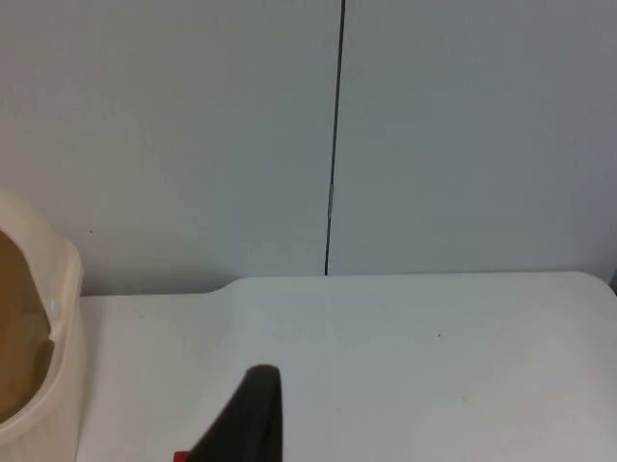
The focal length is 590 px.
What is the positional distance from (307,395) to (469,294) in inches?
10.32

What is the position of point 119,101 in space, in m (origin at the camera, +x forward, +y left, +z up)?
(0.564, 0.180, 0.140)

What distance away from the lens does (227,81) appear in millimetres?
558

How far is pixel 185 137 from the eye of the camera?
0.59 m

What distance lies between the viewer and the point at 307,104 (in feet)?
1.90

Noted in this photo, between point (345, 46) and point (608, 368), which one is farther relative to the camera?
point (608, 368)

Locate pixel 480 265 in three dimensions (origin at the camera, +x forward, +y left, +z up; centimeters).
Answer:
(76.1, -22.3, -2.3)

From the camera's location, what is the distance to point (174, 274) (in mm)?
726

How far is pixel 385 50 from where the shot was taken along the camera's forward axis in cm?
54.8

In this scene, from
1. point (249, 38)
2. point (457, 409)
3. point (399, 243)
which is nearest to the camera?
point (249, 38)

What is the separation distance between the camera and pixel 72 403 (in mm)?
535

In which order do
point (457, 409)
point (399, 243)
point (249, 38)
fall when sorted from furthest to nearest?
point (399, 243) > point (457, 409) > point (249, 38)

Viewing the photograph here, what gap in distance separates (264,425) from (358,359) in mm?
581

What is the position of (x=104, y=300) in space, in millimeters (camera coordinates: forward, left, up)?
(722, 248, -65)

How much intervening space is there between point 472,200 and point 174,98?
351 millimetres

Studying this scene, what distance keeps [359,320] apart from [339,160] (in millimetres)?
199

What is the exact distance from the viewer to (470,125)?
61.2cm

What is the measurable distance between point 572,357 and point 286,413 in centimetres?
32.9

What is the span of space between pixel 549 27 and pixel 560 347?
35.1cm

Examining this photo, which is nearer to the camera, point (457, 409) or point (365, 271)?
point (457, 409)

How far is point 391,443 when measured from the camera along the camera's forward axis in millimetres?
575

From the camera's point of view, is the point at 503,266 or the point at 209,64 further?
the point at 503,266

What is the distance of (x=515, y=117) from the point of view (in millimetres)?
610
